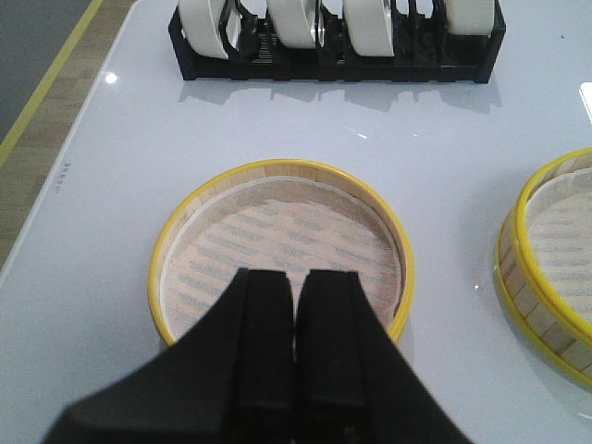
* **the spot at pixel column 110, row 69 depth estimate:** 64.3 cm.
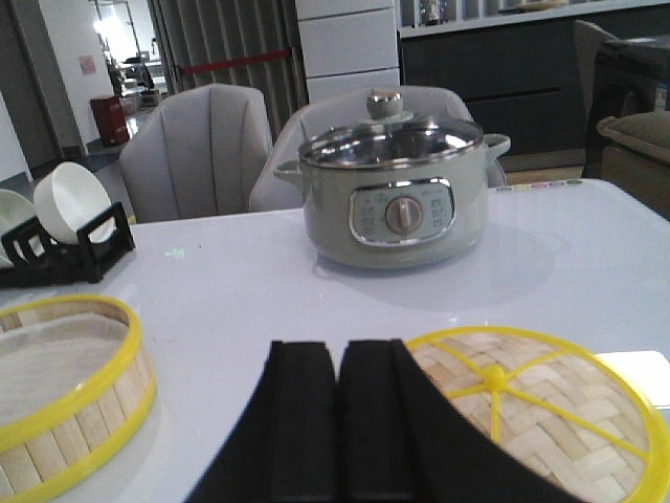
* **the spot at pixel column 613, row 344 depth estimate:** 46.4 cm.
